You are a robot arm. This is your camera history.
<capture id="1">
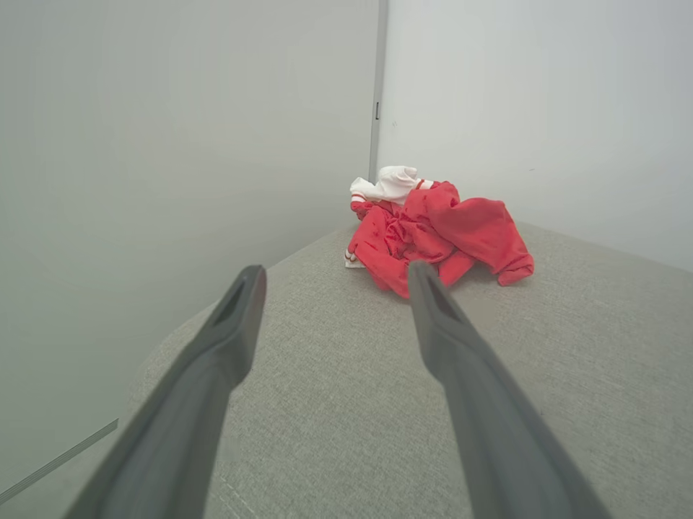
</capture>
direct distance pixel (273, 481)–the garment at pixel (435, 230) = 0.24 meters
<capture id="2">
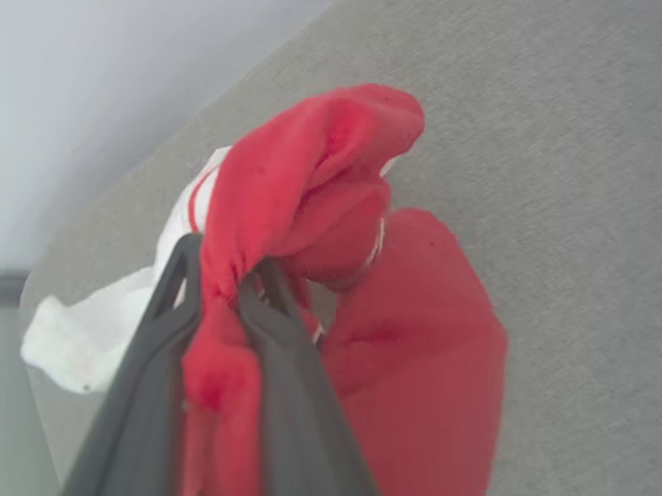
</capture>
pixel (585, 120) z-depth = 0.32 meters
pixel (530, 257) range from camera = 0.31 meters
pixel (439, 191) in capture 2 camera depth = 0.33 meters
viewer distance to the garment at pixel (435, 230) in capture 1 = 0.34 meters
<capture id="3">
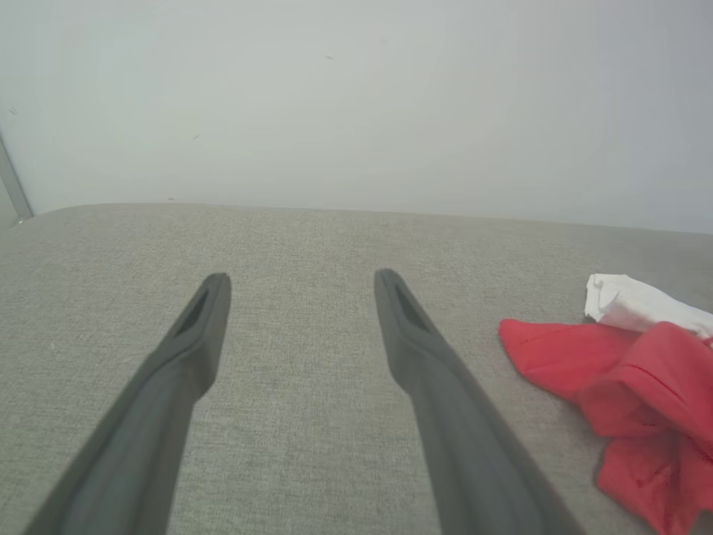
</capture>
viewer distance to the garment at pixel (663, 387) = 0.18 meters
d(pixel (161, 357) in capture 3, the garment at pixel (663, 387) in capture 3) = 0.21 meters
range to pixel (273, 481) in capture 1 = 0.22 meters
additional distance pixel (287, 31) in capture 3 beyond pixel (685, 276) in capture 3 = 0.12 meters
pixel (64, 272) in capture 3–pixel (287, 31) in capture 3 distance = 0.42 meters
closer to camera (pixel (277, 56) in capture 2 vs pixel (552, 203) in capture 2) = Pixel (552, 203) in capture 2
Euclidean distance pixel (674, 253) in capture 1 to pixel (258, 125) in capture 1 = 0.72 meters
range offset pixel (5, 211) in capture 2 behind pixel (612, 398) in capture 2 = 0.25 meters
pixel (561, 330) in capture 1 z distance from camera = 0.29 meters
